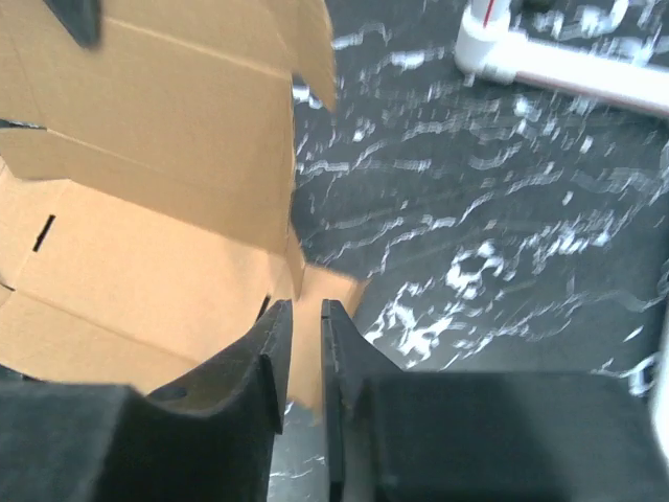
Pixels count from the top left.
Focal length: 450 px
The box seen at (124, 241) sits 32.8 centimeters from the camera.
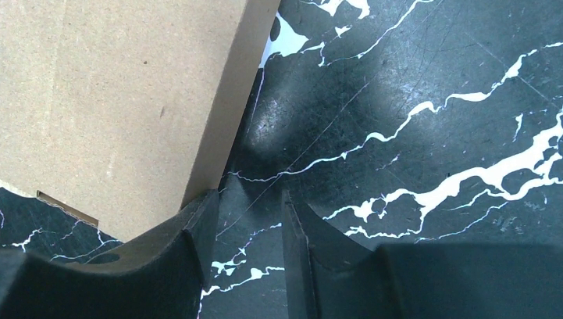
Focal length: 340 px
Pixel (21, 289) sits 3.4 centimeters from the camera.
